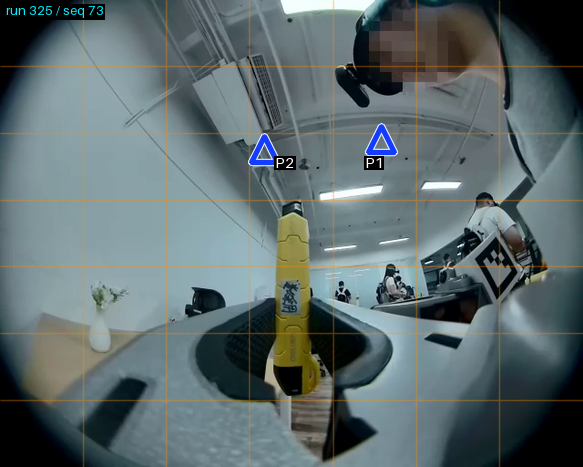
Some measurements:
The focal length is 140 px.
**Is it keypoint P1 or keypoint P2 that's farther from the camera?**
keypoint P1

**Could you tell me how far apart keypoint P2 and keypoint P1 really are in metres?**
They're about 2.2 m apart.

